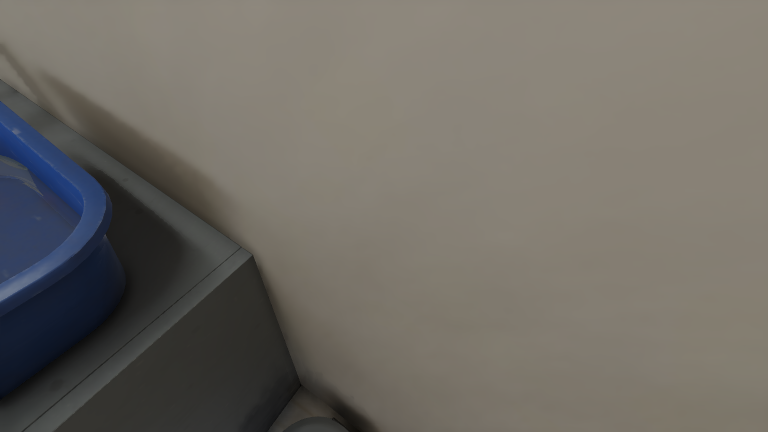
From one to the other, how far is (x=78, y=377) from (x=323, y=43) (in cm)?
44.7

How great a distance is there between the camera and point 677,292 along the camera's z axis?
15.0cm

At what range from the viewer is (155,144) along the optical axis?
410 mm

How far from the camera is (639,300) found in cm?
16.4

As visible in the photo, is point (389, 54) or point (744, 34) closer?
point (744, 34)

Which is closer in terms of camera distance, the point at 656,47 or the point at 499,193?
the point at 656,47

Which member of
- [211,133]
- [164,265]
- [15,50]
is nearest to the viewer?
[211,133]

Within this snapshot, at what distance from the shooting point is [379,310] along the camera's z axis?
35.4cm

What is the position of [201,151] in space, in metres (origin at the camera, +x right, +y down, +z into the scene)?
(-0.200, -0.071, 0.345)

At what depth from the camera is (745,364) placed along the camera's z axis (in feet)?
0.506

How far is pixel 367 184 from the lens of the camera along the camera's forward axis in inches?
8.88

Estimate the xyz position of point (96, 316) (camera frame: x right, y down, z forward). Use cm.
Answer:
(-33.7, 11.8, 36.9)

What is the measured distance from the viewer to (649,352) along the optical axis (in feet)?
0.598

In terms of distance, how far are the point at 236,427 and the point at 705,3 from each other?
39.71 inches

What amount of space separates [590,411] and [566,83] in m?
0.264

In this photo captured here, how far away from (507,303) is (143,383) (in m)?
0.457

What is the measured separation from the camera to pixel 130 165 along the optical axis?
1.775 ft

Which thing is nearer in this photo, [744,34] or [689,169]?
[744,34]

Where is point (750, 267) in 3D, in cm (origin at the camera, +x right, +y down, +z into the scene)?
(14.8, 2.1, 12.7)

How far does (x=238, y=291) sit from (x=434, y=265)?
36.7 cm

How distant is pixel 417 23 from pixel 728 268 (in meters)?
0.167

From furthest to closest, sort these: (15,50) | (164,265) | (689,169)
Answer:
(15,50)
(164,265)
(689,169)

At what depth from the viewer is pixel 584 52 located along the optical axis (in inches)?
4.43
